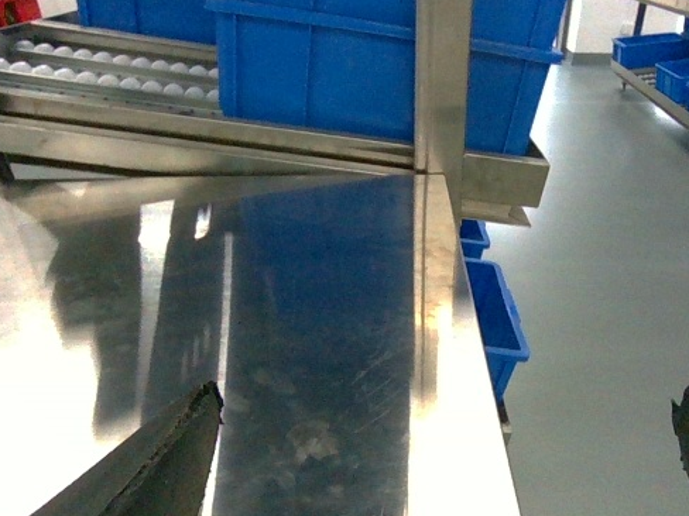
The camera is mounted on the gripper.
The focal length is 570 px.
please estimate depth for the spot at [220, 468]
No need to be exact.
The spot at [220, 468] sits about 0.35 metres away.
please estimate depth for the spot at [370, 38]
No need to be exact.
The spot at [370, 38] sits about 0.76 metres away.
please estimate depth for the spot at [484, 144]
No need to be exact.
The spot at [484, 144] sits about 0.82 metres away.
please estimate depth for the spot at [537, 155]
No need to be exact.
The spot at [537, 155] sits about 0.81 metres away.
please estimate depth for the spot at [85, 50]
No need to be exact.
The spot at [85, 50] sits about 1.16 metres away.
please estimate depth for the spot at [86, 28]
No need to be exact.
The spot at [86, 28] sits about 1.21 metres away.
